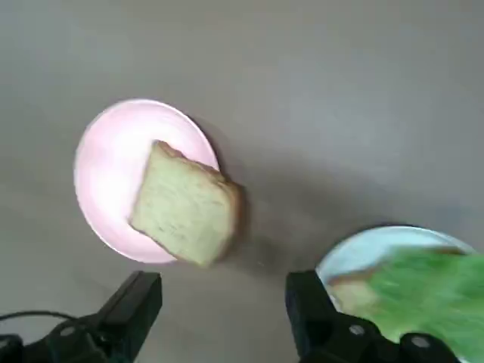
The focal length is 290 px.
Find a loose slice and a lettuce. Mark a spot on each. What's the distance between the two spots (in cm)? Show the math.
Loose slice: pixel (186, 213), depth ≈ 32.5 cm
Lettuce: pixel (424, 291), depth ≈ 27.5 cm
Gap in the image plane ≈ 24.5 cm
Depth gap = 32.5 - 27.5 = 5.0 cm
Total distance = √(gap in the image plane² + depth gap²) = √(24.5² + 5.0²) = 25.0 cm
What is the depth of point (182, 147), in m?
0.36
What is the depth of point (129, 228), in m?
0.39
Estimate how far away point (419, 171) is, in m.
0.30
